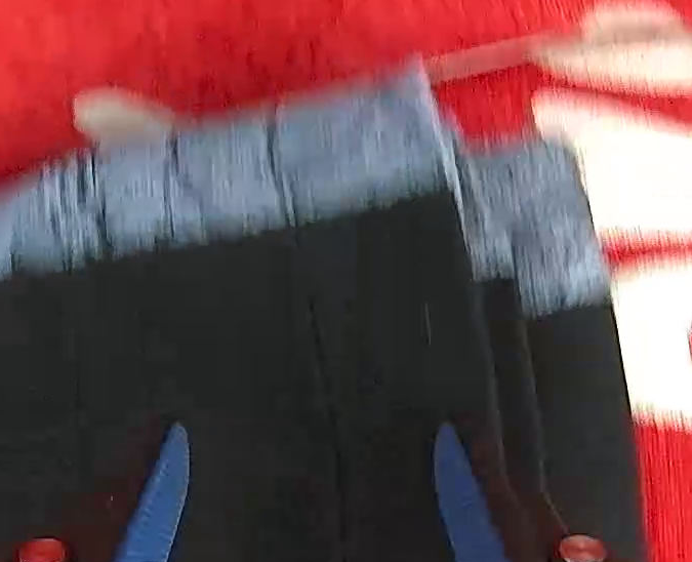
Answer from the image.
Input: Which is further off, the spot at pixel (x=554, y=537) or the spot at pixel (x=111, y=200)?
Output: spot at pixel (x=111, y=200)
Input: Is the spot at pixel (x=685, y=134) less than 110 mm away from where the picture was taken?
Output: No
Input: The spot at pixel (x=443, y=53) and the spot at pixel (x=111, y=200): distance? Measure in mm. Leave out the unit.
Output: 132
